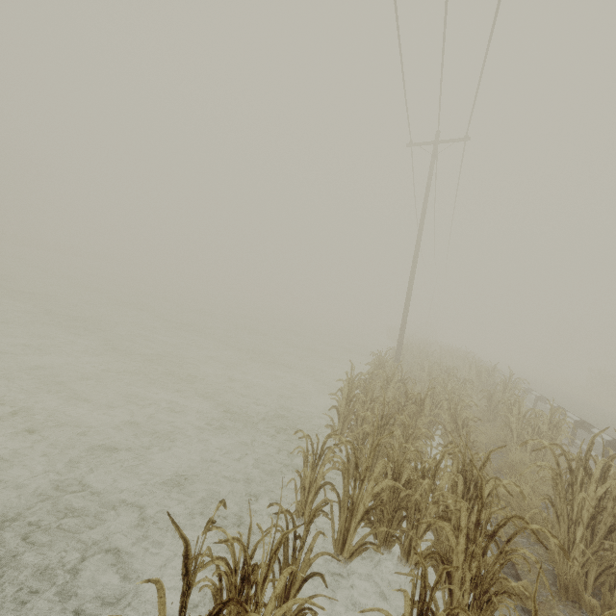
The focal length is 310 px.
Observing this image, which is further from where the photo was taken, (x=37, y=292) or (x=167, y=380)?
(x=37, y=292)

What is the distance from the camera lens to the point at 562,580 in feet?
12.4

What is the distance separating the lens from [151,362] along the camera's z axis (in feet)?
33.4

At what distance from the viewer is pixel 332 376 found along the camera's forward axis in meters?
14.0

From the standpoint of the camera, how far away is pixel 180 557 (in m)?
3.57

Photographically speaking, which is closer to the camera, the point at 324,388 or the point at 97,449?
the point at 97,449

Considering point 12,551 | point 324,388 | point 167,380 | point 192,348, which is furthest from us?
point 192,348

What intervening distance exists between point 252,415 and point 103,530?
14.2 ft

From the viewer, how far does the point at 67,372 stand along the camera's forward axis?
7.90 m

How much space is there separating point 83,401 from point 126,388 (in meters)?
1.18

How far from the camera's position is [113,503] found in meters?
4.12

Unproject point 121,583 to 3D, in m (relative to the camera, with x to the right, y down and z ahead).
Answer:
(-1.90, 2.82, 3.14)

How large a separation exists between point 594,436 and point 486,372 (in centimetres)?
1013

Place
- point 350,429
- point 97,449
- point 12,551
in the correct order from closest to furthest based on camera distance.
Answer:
1. point 12,551
2. point 97,449
3. point 350,429

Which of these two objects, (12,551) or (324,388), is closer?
(12,551)

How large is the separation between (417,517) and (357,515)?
0.75 meters

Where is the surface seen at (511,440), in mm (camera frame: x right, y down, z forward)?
(5370, 3491, 8125)

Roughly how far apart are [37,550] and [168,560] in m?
1.36

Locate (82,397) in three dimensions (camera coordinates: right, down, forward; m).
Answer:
(-4.97, 1.98, 6.79)

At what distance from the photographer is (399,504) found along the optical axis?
13.4 feet
